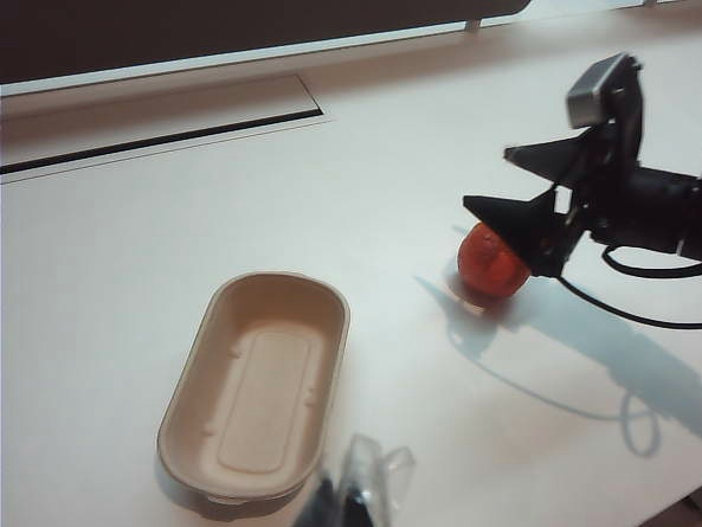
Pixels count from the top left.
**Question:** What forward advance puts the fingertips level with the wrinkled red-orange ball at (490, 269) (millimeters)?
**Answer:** 375 millimeters.

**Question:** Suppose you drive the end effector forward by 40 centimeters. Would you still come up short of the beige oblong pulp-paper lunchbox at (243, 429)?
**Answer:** No.

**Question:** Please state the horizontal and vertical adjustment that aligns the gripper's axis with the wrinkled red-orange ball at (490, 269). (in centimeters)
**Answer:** 10 centimeters to the right / 15 centimeters down.

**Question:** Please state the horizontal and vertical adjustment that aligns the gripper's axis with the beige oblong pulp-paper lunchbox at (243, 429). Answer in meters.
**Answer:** 0.11 meters to the left / 0.23 meters down.

